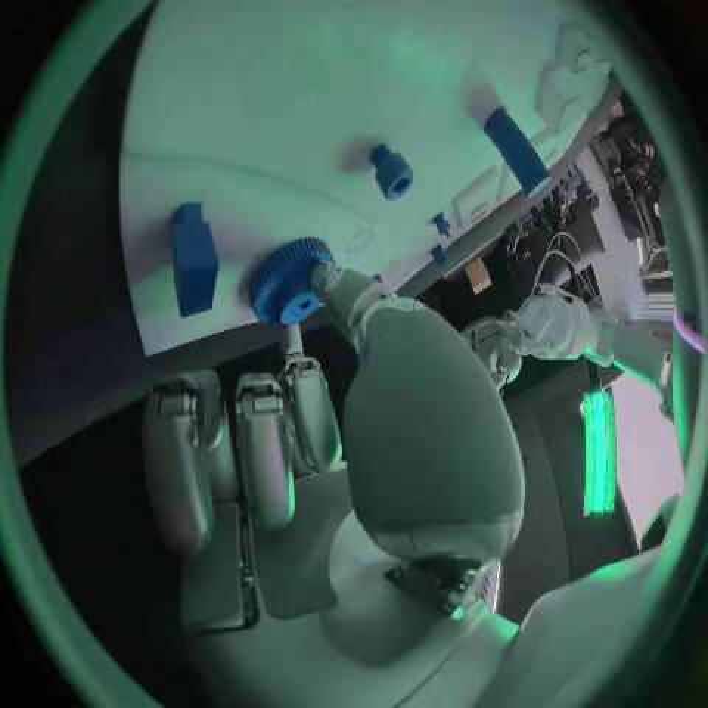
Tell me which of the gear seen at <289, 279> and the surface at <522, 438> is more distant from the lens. the surface at <522, 438>
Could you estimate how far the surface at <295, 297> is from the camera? approximately 106 millimetres
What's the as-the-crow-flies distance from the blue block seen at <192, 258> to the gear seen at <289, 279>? approximately 62 millimetres
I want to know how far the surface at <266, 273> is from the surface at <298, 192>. approximately 39 millimetres
